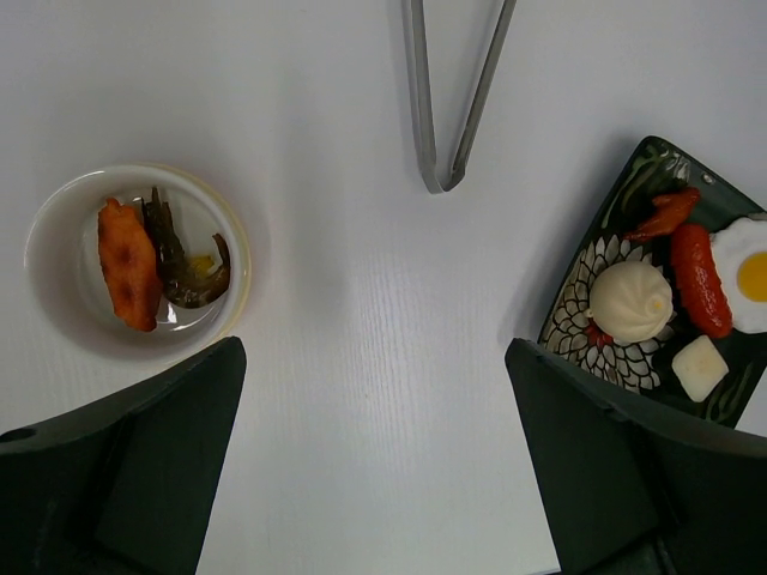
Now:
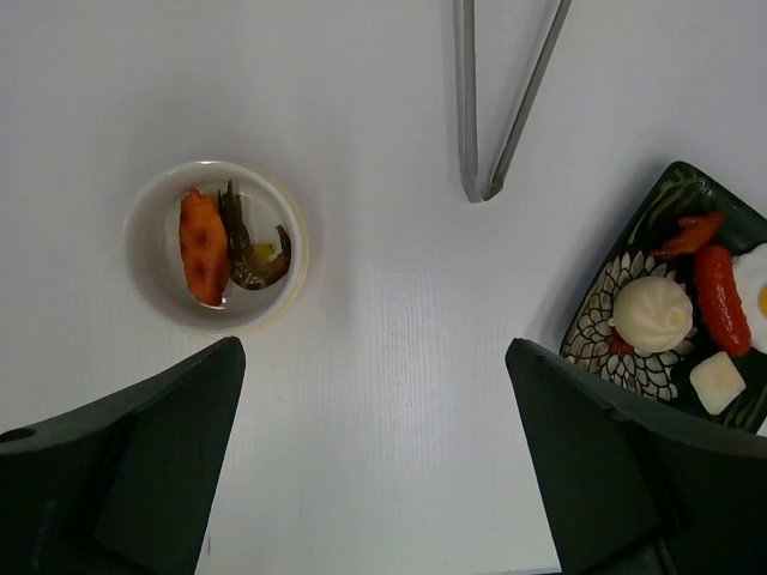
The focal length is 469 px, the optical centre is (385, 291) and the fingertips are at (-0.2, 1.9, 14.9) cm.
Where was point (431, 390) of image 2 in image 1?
[401, 400]
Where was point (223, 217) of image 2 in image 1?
[149, 229]
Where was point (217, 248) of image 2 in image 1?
[144, 265]
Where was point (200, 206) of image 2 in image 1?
[120, 219]
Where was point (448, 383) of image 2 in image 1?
[420, 391]
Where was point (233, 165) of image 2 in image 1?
[154, 171]
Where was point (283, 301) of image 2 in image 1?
[228, 317]
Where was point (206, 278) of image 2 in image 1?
[134, 301]
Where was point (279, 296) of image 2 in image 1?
[223, 312]
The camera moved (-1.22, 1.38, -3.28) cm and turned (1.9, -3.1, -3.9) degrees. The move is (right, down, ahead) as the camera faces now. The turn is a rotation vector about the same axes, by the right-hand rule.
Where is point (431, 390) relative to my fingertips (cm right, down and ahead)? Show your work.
Match in image 1: (401, 400)
Lens distortion: small
With the camera's turn undone = (401, 400) rotated by (-1.9, 3.1, 3.9) degrees = (419, 419)
Disparity in y = 419 − 390 = 29 px
Pixels from centre = 419 − 291 = 128 px
Depth = (focal length × move down − pixels from centre × move ahead) ÷ disparity = (469 × 1.38 − 128 × (-3.28)) ÷ 29 = (647.22 − (-419.84)) ÷ 29 = 1067.06 ÷ 29 = 36.8 cm
Right of the camera = (x − centre x) × depth ÷ focal length = (431 − 385) × 36.8 ÷ 469 = 3.6 cm
Down from the camera = (y − centre y) × depth ÷ focal length = (390 − 291) × 36.8 ÷ 469 = 7.8 cm
Offset = (right, down, depth) − fingertips = (3.6, 7.8, 36.8) − (-0.2, 1.9, 14.9) = (3.8, 5.9, 21.9) cm
Would closing now pinch that exact spot? no
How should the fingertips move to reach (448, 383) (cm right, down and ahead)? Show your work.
Match in image 1: (420, 391)
Lens distortion: small
With the camera's turn undone = (420, 391) rotated by (-1.9, 3.1, 3.9) degrees = (438, 411)
Disparity in y = 411 − 383 = 28 px
Pixels from centre = 411 − 291 = 120 px
Depth = (focal length × move down − pixels from centre × move ahead) ÷ disparity = (469 × 1.38 − 120 × (-3.28)) ÷ 28 = (647.22 − (-393.6)) ÷ 28 = 1040.82 ÷ 28 = 37.2 cm
Right of the camera = (x − centre x) × depth ÷ focal length = (448 − 385) × 37.2 ÷ 469 = 5.0 cm
Down from the camera = (y − centre y) × depth ÷ focal length = (383 − 291) × 37.2 ÷ 469 = 7.3 cm
Offset = (right, down, depth) − fingertips = (5.0, 7.3, 37.2) − (-0.2, 1.9, 14.9) = (5.2, 5.4, 22.3) cm
Would closing now pinch that exact spot? no
